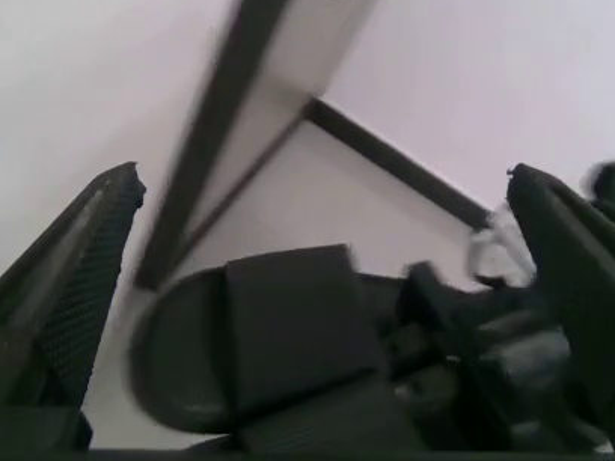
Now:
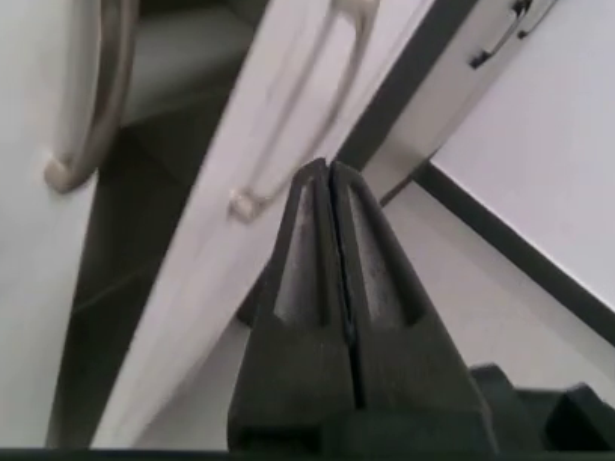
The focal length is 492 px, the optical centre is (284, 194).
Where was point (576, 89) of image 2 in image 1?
[447, 11]
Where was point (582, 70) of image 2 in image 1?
out of view
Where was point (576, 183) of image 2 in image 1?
[457, 102]
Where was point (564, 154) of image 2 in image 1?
[444, 76]
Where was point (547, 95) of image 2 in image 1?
[422, 19]
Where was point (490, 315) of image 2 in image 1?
[394, 239]
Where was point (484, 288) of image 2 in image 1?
[386, 214]
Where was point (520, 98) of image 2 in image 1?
[398, 25]
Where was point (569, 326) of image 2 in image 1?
[465, 236]
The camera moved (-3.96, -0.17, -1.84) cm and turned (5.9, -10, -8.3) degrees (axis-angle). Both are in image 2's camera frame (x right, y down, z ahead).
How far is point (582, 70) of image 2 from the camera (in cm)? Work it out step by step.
In image 1: out of view, so can't triangulate
Depth by eye ≈ 104.5 cm
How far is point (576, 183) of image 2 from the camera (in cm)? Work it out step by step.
In image 1: (457, 102)
Lens distortion: small
Without the rotation = (457, 102) rotated by (-5.9, 10, 8.3) degrees = (567, 182)
Disparity in x = 567 - 576 = -9 px, too small to triangulate
Depth by eye ≈ 113.9 cm
